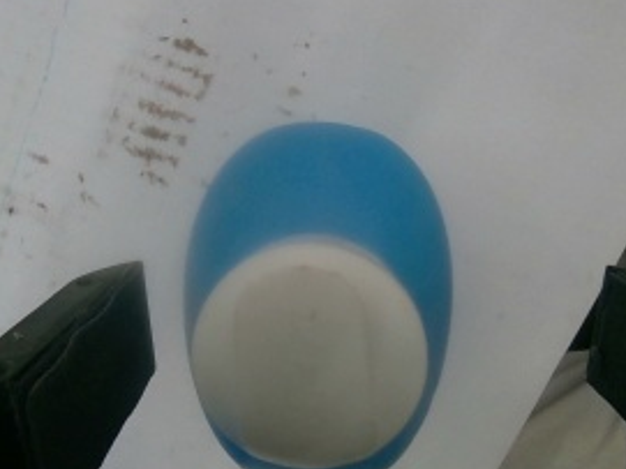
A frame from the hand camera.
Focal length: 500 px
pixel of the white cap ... x=308, y=359
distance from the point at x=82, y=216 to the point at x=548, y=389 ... 381mm
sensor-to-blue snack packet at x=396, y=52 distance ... not in view
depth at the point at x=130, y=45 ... 246mm
